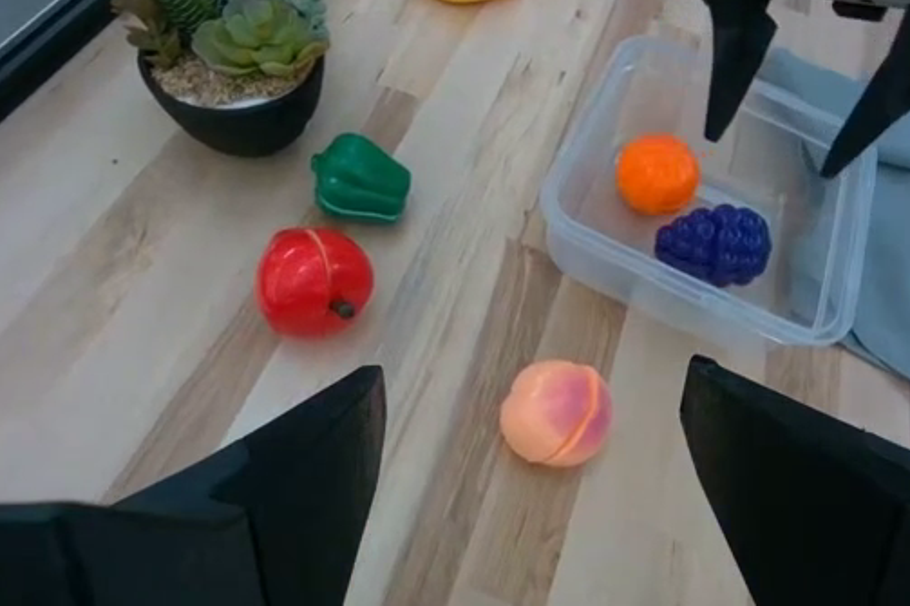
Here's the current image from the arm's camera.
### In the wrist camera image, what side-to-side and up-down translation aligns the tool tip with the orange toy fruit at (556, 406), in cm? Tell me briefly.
Go 3 centimetres right and 9 centimetres down.

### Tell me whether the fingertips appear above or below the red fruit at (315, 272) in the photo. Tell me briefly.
In the photo, the fingertips are below the red fruit at (315, 272).

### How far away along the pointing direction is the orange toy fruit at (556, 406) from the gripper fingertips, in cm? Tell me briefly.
About 15 centimetres, forward only.

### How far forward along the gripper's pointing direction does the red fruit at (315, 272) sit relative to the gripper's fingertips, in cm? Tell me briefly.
17 centimetres or so.

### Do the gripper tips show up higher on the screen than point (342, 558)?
Yes.

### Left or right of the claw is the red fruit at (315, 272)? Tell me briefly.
Left.

